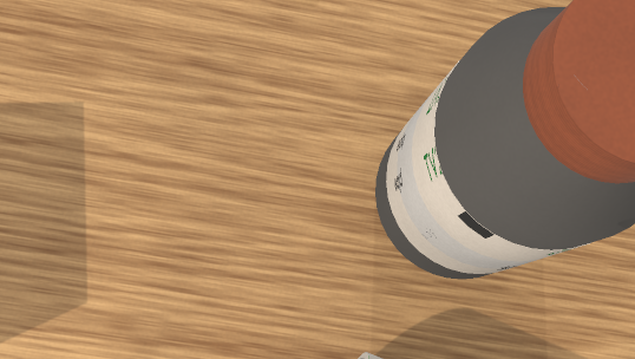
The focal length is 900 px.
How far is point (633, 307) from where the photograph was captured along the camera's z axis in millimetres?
233

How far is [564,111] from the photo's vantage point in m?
0.13

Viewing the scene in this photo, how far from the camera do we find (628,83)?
5.19 inches

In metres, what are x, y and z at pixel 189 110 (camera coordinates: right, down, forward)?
(-0.032, -0.017, 0.229)

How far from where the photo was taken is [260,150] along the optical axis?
23.0 cm

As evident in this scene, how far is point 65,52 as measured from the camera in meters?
0.23

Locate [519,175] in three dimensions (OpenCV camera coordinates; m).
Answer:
(0.034, -0.001, 0.150)

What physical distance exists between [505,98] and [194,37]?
0.11m

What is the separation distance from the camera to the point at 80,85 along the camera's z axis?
8.95 inches

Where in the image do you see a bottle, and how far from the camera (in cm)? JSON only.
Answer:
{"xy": [561, 126], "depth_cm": 13.4}

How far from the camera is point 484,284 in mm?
230

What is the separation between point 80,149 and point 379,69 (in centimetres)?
7.9

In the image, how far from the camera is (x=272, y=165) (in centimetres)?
22.9
